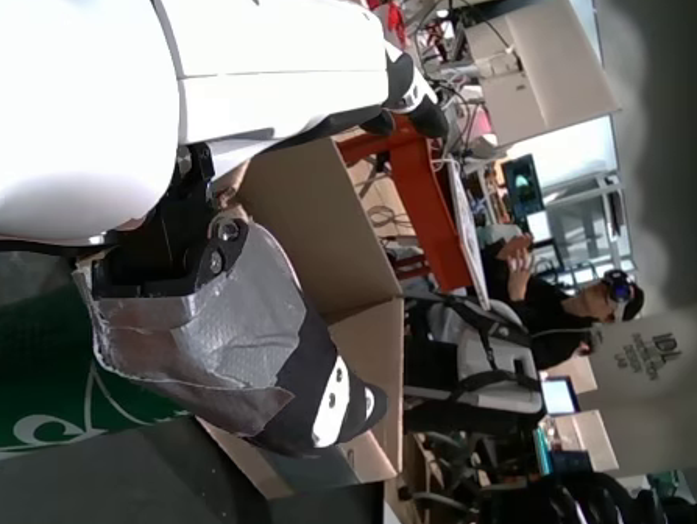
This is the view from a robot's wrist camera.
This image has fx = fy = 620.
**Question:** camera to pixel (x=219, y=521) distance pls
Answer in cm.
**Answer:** 34.0 centimeters

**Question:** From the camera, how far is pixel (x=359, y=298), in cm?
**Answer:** 54.8 centimeters

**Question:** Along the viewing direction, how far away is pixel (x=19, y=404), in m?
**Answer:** 0.182 meters

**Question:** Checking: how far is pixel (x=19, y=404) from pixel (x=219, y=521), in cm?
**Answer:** 19.0 centimeters

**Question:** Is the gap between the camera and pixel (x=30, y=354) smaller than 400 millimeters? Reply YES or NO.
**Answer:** YES

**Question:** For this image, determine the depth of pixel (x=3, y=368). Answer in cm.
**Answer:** 18.3 centimeters

